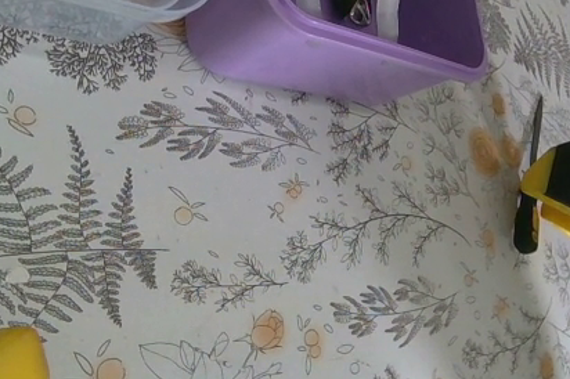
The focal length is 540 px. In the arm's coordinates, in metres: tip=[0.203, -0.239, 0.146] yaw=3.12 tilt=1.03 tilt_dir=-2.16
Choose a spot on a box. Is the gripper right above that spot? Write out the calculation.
Box: at (327, 49)
Spot straight below the gripper: (61, 354)
Error right in the picture ≈ 0.069 m
Error up in the picture ≈ 0.118 m
Picture right, in the arm's axes = (cos(yaw), sin(yaw)) = (cos(3.12), sin(3.12)) = (-1.000, 0.022)
Picture up, in the arm's axes = (-sin(yaw), cos(yaw)) = (-0.022, -1.000)
Move = error right × picture right + error up × picture up = 0.069 × (-1.000, 0.022) + 0.118 × (-0.022, -1.000) = (-0.072, -0.116) m
New position = tip + move = (0.203, -0.239) + (-0.072, -0.116) = (0.131, -0.355) m
Distance to move = √((-0.072)² + (-0.116)²) = 0.137 m
Lined up (within 0.02 m)? 0.137 ≥ 0.02, so no
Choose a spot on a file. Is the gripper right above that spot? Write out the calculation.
File: at (529, 215)
Spot straight below the gripper: (61, 354)
Error right in the picture ≈ 0.310 m
Error up in the picture ≈ 0.092 m
Picture right, in the arm's axes = (cos(yaw), sin(yaw)) = (cos(3.12), sin(3.12)) = (-1.000, 0.022)
Picture up, in the arm's axes = (-sin(yaw), cos(yaw)) = (-0.022, -1.000)
Move = error right × picture right + error up × picture up = 0.310 × (-1.000, 0.022) + 0.092 × (-0.022, -1.000) = (-0.312, -0.085) m
New position = tip + move = (0.203, -0.239) + (-0.312, -0.085) = (-0.109, -0.324) m
Distance to move = √((-0.312)² + (-0.085)²) = 0.323 m
Lined up (within 0.02 m)? 0.323 ≥ 0.02, so no
